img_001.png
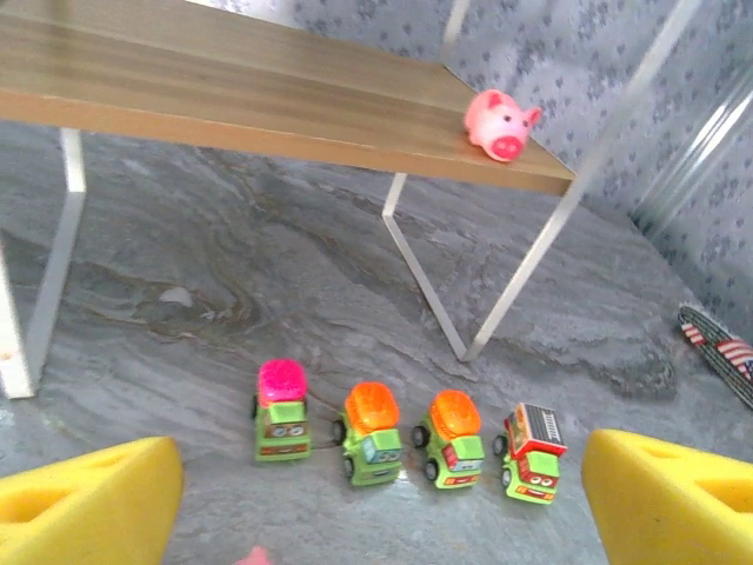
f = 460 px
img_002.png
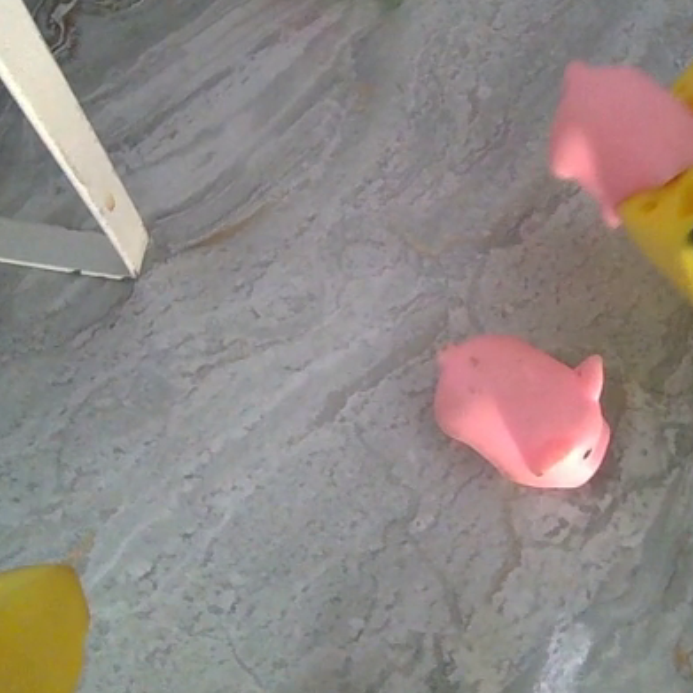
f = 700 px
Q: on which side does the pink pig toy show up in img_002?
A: right
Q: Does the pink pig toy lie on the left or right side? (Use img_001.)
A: right
